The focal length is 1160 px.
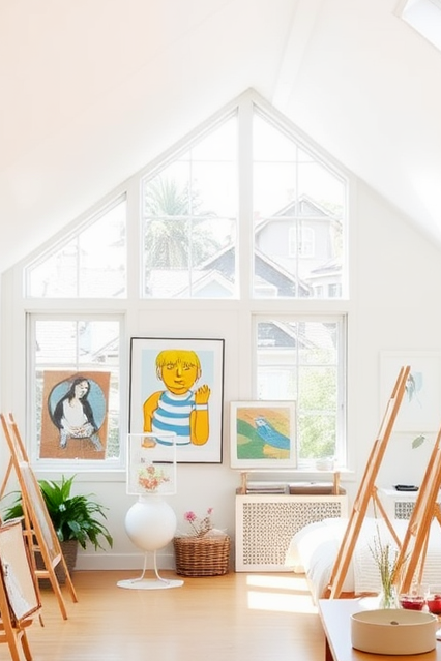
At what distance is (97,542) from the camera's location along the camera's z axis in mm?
8901

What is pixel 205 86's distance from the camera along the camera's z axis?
7924mm

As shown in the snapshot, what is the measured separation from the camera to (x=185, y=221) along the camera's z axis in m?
9.27

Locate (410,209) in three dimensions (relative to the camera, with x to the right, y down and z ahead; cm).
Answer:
(143, -91, 872)

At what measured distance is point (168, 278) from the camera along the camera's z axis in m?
9.25

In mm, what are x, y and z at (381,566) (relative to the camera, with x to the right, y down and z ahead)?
(577, 848, 4099)

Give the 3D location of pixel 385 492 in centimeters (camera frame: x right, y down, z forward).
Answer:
(121, 120, 842)

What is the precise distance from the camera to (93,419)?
909 centimetres

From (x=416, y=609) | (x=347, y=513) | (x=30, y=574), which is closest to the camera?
(x=416, y=609)

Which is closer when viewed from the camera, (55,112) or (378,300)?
(55,112)

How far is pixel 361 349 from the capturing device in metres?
9.09

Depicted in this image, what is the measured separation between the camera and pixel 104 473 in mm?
8989

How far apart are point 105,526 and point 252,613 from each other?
2.14m

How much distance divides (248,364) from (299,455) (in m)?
0.82

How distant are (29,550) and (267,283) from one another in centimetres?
309

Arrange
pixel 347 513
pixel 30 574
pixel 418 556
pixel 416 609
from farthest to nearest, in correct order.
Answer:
pixel 347 513 > pixel 30 574 > pixel 418 556 > pixel 416 609

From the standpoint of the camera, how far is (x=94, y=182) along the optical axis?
327 inches

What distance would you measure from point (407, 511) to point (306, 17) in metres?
3.55

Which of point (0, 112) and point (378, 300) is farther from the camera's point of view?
point (378, 300)

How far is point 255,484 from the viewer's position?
29.1 feet

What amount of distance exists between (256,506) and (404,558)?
3162mm

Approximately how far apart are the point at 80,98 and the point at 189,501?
13.1 feet

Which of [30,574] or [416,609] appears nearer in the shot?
[416,609]
